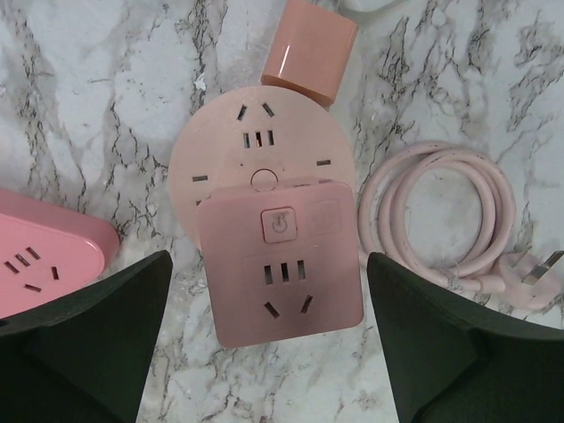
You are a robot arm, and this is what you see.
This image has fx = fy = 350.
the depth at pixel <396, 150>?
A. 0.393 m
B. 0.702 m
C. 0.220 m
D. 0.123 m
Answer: C.
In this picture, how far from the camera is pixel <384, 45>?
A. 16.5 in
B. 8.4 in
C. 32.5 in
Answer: B.
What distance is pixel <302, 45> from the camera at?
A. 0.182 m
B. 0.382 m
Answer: A.
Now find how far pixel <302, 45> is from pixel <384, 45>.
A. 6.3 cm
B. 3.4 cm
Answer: A.
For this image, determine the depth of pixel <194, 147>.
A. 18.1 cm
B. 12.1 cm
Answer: A.
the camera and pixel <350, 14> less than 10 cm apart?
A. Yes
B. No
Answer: B.
